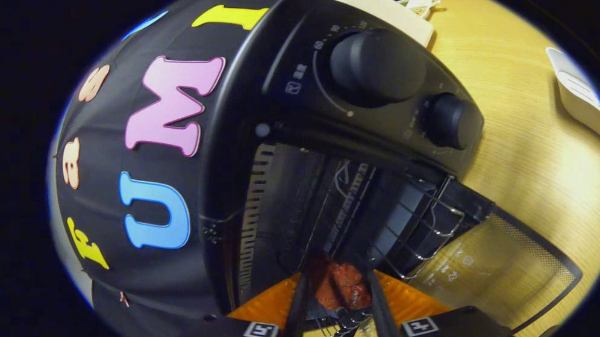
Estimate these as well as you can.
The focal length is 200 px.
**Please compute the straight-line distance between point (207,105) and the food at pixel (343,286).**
62.5 cm

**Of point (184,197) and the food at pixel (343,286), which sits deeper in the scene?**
point (184,197)

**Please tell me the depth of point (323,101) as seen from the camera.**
6.6 cm

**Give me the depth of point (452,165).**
10.6 cm

